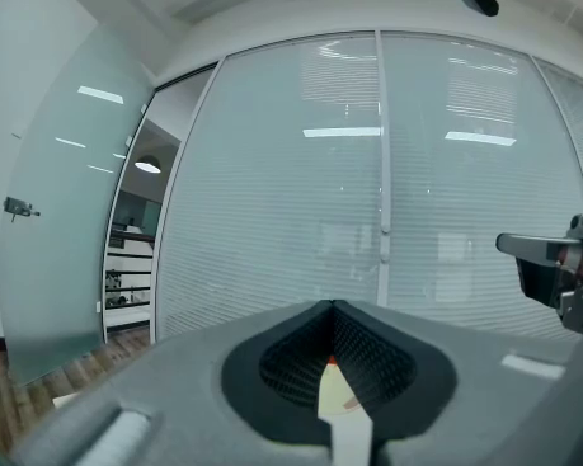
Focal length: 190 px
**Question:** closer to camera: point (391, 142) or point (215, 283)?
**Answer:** Point (391, 142) is in front.

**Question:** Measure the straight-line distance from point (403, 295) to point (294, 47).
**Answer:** Roughly 144.1cm.

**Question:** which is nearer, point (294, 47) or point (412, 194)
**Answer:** Point (412, 194), it seems.

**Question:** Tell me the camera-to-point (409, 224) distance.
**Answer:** Roughly 57.7cm.

